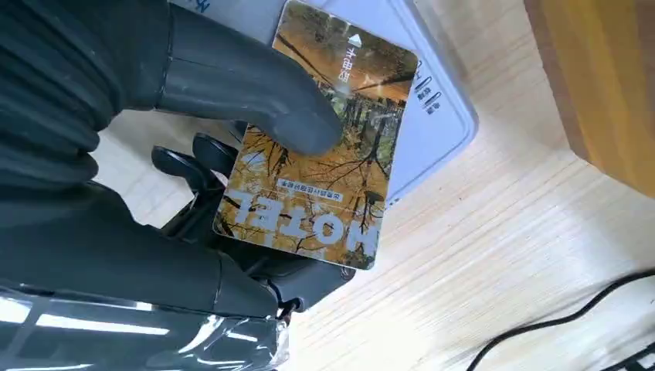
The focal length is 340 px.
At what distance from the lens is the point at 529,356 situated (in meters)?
0.306

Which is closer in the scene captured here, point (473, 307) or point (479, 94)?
point (479, 94)

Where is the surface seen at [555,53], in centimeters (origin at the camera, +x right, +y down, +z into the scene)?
(10.6, -6.3, 15.4)

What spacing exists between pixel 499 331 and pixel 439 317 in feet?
0.210

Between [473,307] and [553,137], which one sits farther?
[473,307]

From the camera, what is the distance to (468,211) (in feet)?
0.693

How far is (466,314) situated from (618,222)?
4.89 inches

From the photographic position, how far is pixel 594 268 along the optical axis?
0.254 m

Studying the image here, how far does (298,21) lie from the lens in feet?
0.389

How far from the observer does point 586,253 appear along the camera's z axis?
9.60 inches

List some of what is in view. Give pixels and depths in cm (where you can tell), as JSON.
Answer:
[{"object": "card", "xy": [324, 165]}, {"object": "sensor", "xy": [436, 108], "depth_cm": 14.0}]

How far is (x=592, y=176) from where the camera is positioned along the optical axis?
0.688ft

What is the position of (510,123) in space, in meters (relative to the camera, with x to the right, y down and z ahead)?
(0.101, -0.036, 0.184)

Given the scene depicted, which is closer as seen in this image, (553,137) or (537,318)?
(553,137)

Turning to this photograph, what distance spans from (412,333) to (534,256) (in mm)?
108

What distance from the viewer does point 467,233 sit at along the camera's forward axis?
221 mm

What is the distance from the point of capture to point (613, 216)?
9.01 inches

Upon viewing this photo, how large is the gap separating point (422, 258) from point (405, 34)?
15.1 cm
